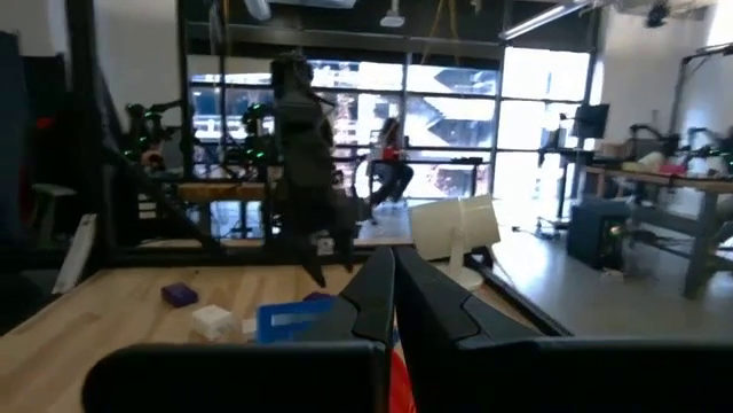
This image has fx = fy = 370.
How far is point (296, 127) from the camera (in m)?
0.50
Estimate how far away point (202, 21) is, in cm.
343.4
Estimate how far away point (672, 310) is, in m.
2.50
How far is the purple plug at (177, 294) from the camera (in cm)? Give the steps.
Actual size ≈ 4.9 cm
Edges: (162, 299), (193, 291)
Apparent size = √((193 - 162)² + (299 - 291)²) = 32 px
Distance from the camera = focal length · actual size / apparent size = 370 · 4.9 / 32 = 56.7 cm
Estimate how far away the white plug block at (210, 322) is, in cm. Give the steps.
Actual size ≈ 5.4 cm
Edges: (193, 331), (229, 313)
Apparent size = √((229 - 193)² + (331 - 313)²) = 40 px
Distance from the camera = focal length · actual size / apparent size = 370 · 5.4 / 40 = 50.0 cm
